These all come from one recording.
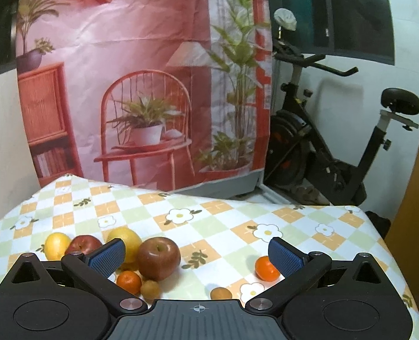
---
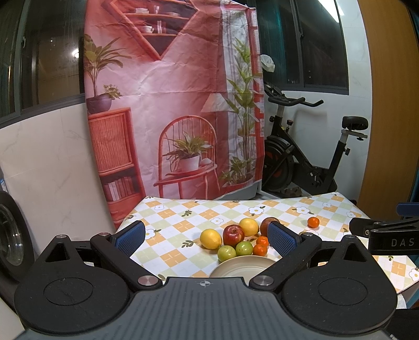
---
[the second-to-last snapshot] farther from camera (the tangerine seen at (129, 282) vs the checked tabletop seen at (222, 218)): The checked tabletop.
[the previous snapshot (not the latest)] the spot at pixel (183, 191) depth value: 1142 millimeters.
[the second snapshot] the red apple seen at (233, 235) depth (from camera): 502 millimeters.
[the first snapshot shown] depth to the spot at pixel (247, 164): 1297 millimeters.
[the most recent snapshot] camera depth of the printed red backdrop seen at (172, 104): 1008 millimeters.
